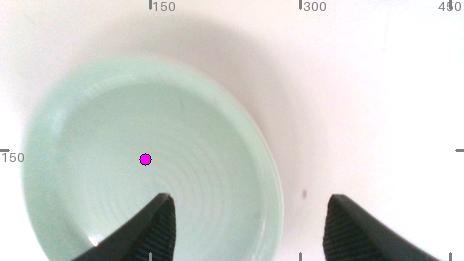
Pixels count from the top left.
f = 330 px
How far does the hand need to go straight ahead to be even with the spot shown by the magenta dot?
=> About 11.4cm.
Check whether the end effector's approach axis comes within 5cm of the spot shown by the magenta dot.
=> No.
